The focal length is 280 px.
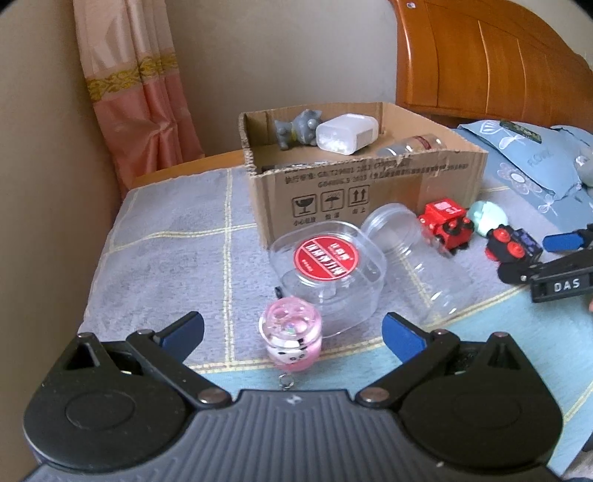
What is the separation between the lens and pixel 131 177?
615 millimetres

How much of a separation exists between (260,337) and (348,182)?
0.455ft

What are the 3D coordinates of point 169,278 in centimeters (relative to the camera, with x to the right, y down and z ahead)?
(-11.1, 2.5, 22.9)

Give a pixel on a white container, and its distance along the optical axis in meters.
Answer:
[347, 134], 0.350 meters

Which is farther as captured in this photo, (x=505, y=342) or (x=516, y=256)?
(x=516, y=256)

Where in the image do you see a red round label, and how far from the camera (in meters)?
[326,261], 0.183 meters

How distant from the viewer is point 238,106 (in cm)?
84.3

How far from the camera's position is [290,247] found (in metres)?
0.20

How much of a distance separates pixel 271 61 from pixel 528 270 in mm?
911

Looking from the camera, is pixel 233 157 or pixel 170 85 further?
pixel 170 85

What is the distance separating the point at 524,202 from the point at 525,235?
0.494ft

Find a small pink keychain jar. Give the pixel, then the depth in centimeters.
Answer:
(291, 340), 13.8 centimeters

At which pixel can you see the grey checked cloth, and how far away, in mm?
(167, 237), 269 mm

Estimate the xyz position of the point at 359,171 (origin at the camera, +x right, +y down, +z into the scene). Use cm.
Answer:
(5.3, -6.3, 21.3)

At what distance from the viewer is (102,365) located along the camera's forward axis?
0.06 metres

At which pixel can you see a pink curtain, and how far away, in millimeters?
(137, 93), 471 millimeters

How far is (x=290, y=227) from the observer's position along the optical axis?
23.3 cm

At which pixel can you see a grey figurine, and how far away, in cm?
[298, 128], 37.6 cm

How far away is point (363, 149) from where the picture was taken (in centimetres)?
38.4

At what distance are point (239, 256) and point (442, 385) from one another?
0.698 ft

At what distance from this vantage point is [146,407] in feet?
0.16

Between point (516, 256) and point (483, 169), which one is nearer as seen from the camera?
point (516, 256)

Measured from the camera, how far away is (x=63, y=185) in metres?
0.40
